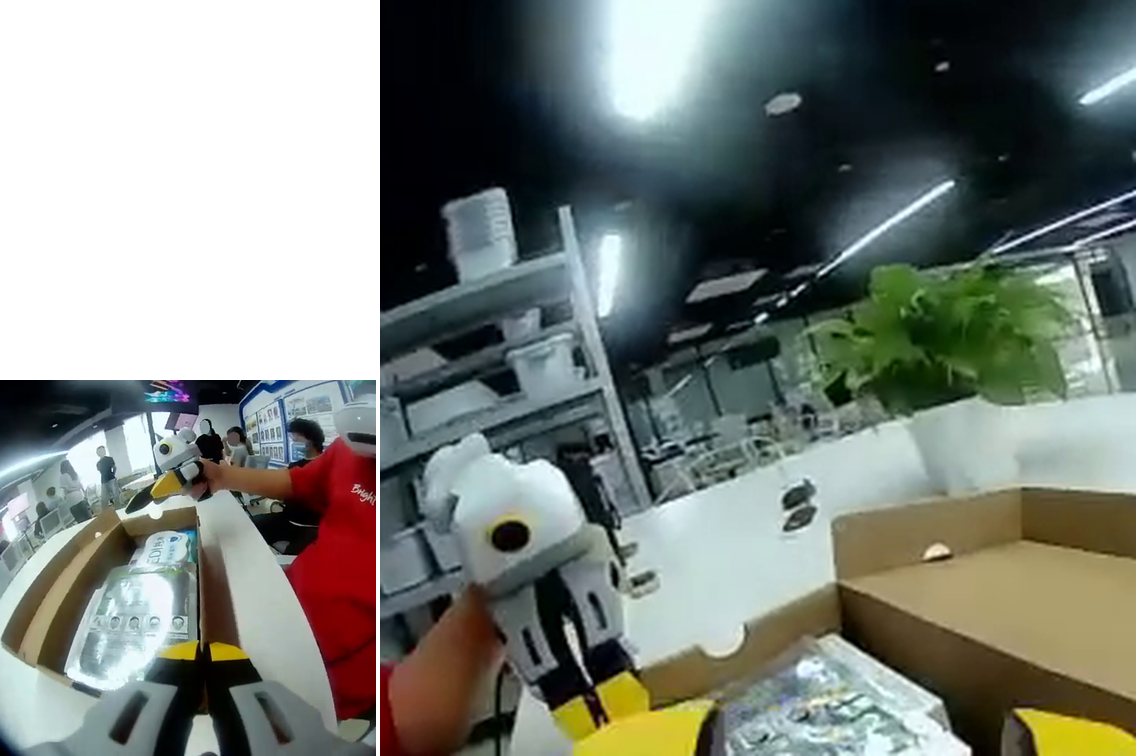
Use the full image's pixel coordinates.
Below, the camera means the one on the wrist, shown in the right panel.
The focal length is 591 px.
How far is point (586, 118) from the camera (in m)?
2.412
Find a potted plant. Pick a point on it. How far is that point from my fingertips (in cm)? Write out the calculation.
Where the fingertips would meet: pixel (893, 691), depth ~ 12.8 cm
Potted plant: pixel (952, 346), depth ~ 73.0 cm
Forward = object depth - fingertip depth = 73.0 - 12.8 = 60.2 cm
Right of the fingertips ~ 12.6 cm
Down from the fingertips ~ -18.9 cm
Total distance = sqrt(forward**2 + right**2 + down**2) = sqrt(60.2**2 + 12.6**2 + (-18.9)**2) = 64.3 cm
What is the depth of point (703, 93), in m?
2.570
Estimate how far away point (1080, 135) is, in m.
3.842
